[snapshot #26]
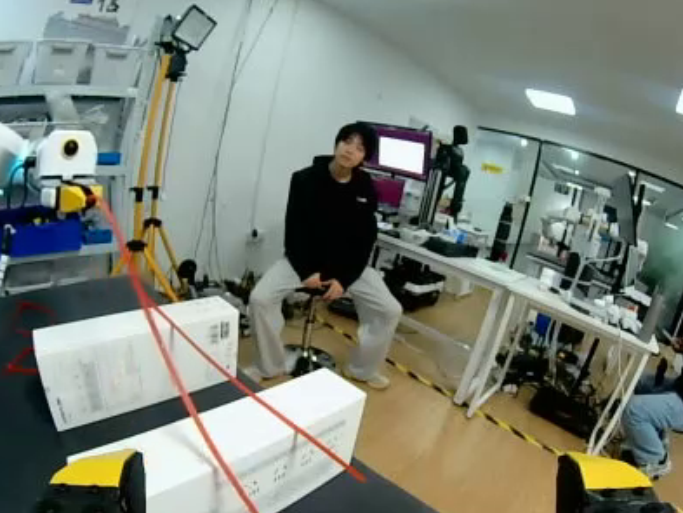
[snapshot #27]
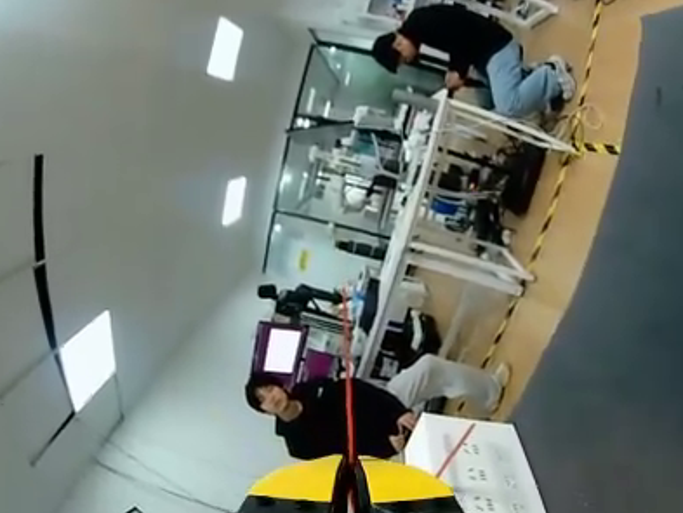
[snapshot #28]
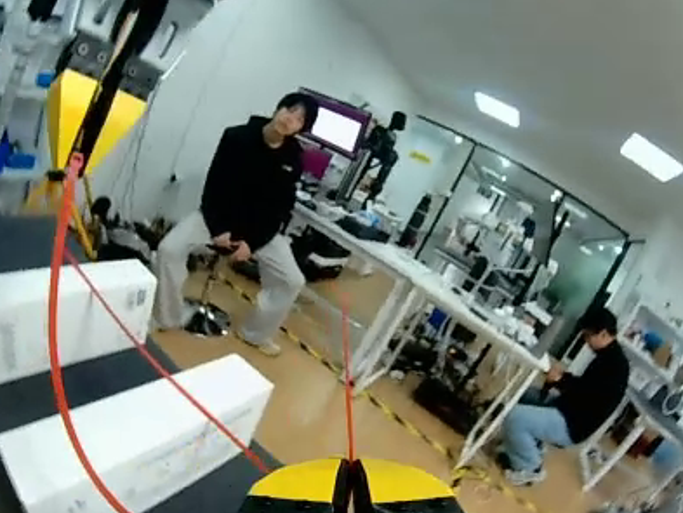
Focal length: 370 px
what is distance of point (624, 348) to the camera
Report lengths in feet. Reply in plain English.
The distance from the camera to point (624, 348) comes out to 10.0 ft.

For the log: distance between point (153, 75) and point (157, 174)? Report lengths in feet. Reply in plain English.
The distance from point (153, 75) to point (157, 174) is 9.3 ft.

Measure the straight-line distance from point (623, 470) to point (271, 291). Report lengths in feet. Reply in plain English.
The Euclidean distance from point (623, 470) to point (271, 291) measures 11.7 ft.

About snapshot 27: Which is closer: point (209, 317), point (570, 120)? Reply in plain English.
Looking at point (209, 317) and point (570, 120), the camera sits closer to point (570, 120).

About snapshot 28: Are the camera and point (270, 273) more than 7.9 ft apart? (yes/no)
no

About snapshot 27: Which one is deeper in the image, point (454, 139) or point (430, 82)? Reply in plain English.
Looking at point (430, 82) and point (454, 139), the one further back is point (430, 82).

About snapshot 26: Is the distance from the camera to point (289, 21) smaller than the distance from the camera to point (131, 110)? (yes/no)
no

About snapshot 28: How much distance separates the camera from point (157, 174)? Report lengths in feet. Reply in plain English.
Relative to the camera, point (157, 174) sits at a depth of 8.5 ft.

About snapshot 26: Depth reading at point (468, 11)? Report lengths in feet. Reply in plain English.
The distance between the lens and point (468, 11) is 7.9 ft.

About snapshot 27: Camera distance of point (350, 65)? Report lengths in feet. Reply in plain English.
Relative to the camera, point (350, 65) sits at a depth of 17.2 ft.

